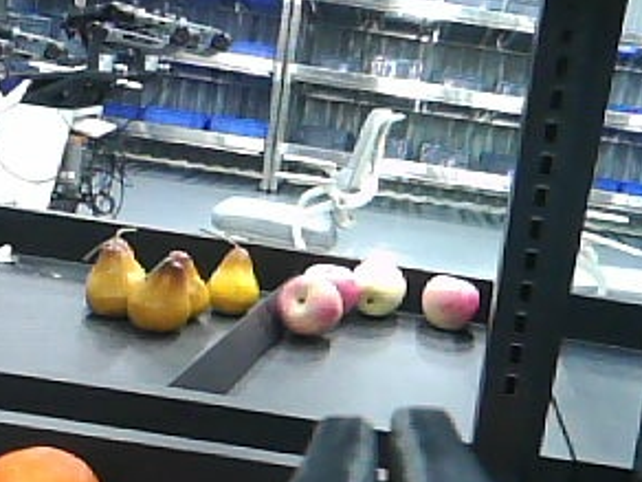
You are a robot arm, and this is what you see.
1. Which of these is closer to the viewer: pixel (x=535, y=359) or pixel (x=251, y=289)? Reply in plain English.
I'd say pixel (x=535, y=359).
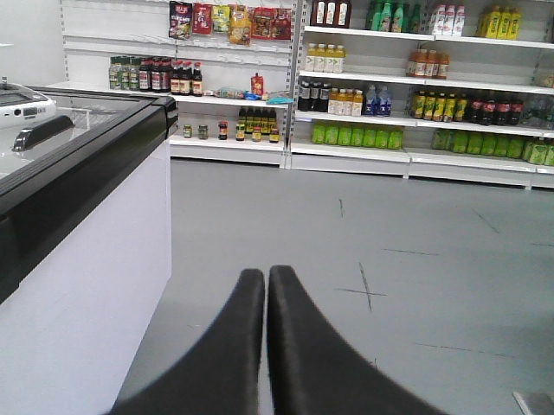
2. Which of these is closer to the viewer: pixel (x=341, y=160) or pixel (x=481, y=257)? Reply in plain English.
I'd say pixel (x=481, y=257).
